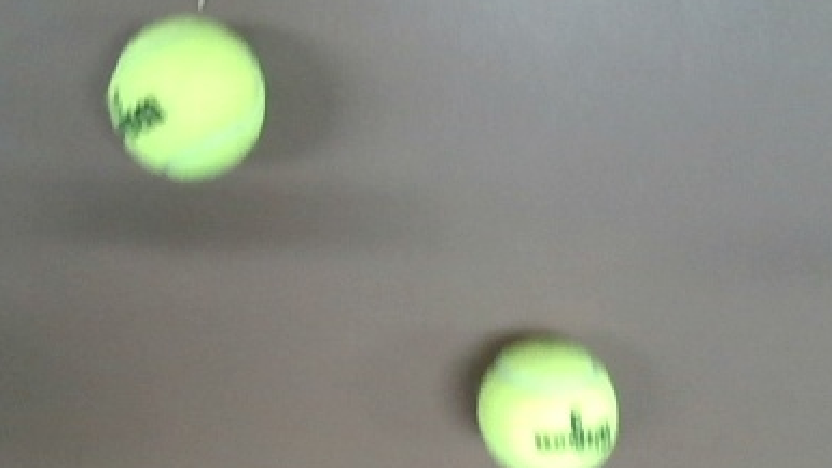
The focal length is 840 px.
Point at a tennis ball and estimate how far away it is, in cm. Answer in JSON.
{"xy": [186, 89], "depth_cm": 33.9}
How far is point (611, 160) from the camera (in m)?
0.41
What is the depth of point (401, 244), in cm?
42.4
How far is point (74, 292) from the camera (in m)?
0.43
